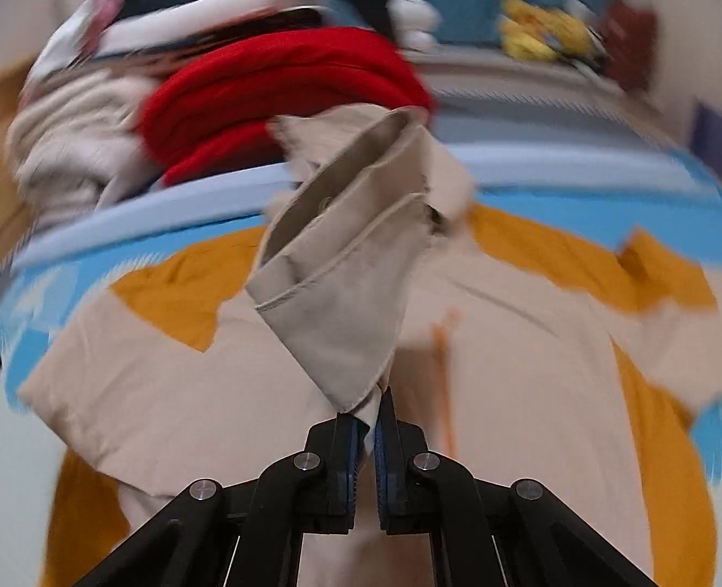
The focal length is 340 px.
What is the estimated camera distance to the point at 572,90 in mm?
802

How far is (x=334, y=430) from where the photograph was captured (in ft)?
0.299

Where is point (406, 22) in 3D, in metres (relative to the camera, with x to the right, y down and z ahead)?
(0.141, -0.852, 0.791)

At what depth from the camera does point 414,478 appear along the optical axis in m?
0.070

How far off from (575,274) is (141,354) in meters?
0.460

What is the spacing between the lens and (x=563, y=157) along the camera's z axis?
20.28 inches

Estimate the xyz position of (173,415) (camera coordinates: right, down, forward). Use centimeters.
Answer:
(-15.8, 10.1, 23.9)

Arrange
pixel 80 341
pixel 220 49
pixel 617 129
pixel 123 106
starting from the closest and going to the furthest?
pixel 80 341, pixel 220 49, pixel 123 106, pixel 617 129

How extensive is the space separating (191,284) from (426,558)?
14.15 inches

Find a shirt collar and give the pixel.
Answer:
(340, 287)

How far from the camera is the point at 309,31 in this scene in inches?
17.74

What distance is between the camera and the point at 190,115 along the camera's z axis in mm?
496

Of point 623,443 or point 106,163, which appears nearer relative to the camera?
point 623,443

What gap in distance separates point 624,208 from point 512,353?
39.9cm

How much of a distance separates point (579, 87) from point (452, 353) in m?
1.117

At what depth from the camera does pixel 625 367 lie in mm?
226

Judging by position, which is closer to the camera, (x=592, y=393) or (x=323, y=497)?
(x=323, y=497)

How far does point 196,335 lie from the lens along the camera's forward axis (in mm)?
295
